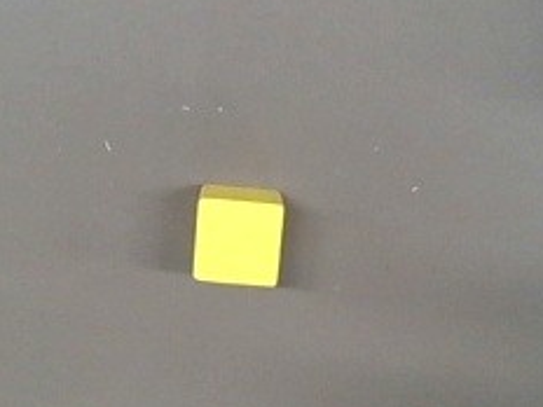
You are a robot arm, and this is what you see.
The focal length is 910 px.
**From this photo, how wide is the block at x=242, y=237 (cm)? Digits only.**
5.2

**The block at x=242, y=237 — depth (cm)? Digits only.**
52.7

